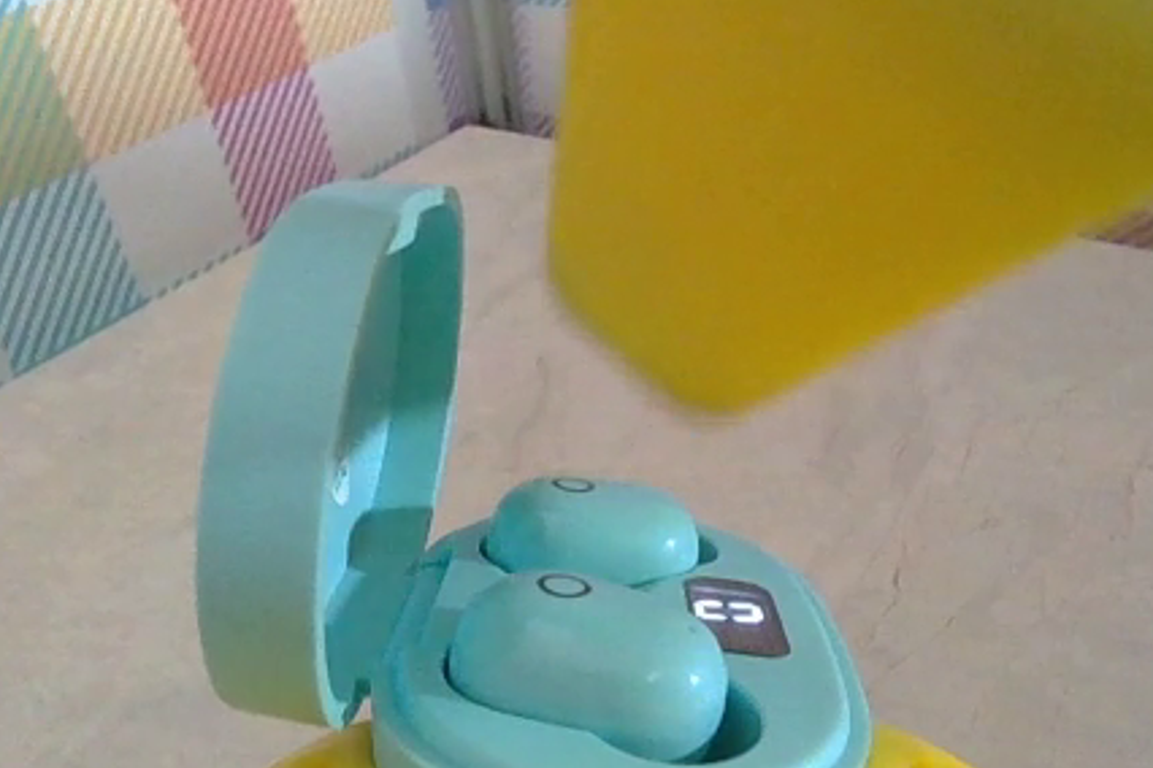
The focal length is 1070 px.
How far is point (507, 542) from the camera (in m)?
0.10
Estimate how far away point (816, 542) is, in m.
0.42
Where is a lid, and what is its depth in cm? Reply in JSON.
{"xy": [315, 461], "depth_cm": 6.5}
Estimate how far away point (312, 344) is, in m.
0.06
